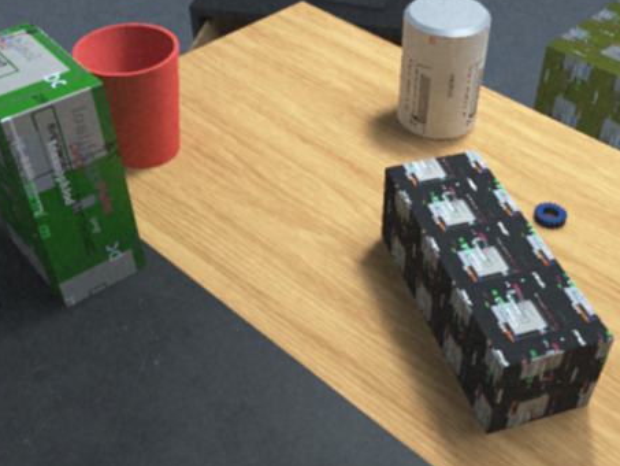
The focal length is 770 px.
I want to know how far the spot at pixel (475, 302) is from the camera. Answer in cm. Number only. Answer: 46.8
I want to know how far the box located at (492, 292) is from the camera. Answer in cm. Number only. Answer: 47.4
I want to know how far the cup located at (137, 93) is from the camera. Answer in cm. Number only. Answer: 62.6
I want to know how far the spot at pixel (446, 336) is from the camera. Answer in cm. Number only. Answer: 51.2
